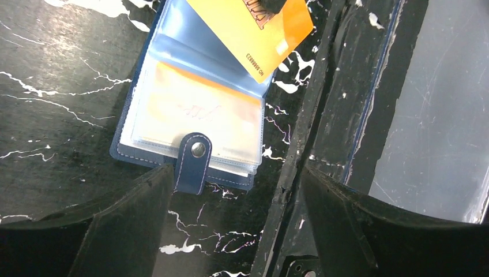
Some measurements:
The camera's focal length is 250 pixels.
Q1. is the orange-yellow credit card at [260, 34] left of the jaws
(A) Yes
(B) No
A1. B

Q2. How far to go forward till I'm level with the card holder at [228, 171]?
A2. 0.014m

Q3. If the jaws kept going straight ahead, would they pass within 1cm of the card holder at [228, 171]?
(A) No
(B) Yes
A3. A

